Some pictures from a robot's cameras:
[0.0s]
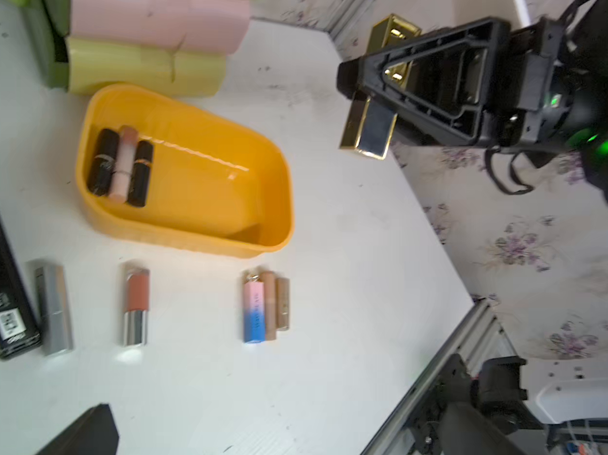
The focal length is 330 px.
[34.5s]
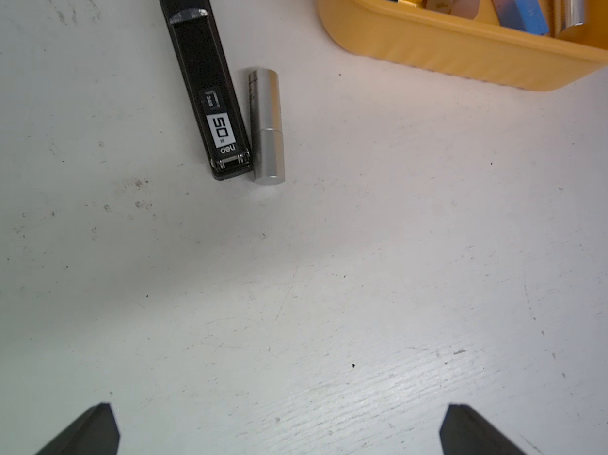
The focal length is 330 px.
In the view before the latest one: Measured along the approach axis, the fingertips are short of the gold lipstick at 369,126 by 0.144 metres.
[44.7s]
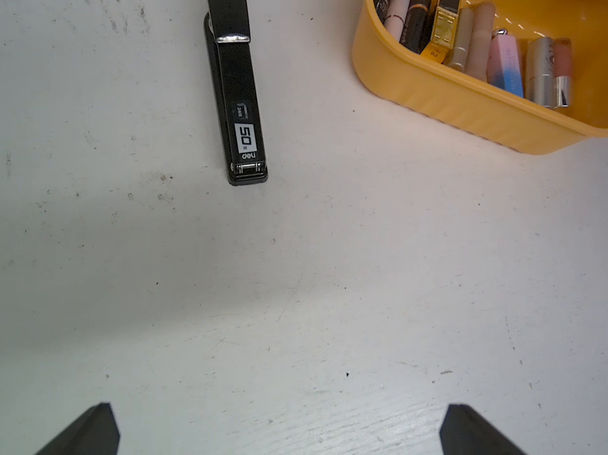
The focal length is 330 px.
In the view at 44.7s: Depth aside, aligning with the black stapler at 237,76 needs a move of 0.037 metres to the left and 0.079 metres up.
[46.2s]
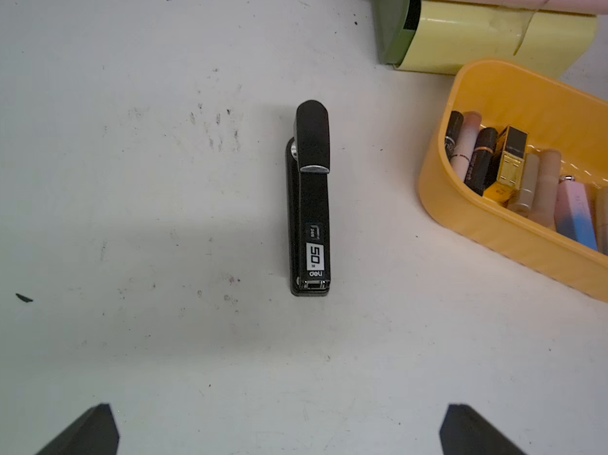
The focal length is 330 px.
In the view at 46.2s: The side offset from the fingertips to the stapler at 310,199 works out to 0.017 metres to the right.
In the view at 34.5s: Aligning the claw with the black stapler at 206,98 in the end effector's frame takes 0.053 metres to the left and 0.069 metres up.
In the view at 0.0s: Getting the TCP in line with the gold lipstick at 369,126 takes 0.048 metres to the right and 0.055 metres up.
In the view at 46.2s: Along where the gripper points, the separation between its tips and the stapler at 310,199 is 0.178 metres.
